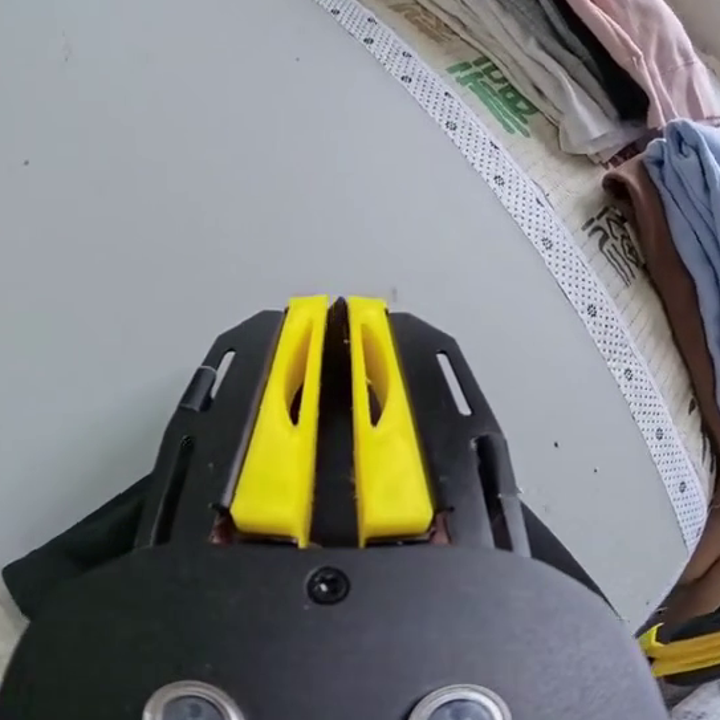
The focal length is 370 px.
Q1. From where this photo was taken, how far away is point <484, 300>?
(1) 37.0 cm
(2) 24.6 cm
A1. 2

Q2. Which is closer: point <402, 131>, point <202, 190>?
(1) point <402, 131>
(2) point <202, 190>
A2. 2

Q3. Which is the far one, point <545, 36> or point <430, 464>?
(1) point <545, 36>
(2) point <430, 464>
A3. 1

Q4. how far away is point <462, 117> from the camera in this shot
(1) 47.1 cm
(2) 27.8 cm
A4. 2

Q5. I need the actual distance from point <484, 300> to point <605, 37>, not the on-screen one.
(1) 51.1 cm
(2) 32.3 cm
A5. 2

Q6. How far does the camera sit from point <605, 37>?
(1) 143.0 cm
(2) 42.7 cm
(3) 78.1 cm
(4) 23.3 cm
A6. 4

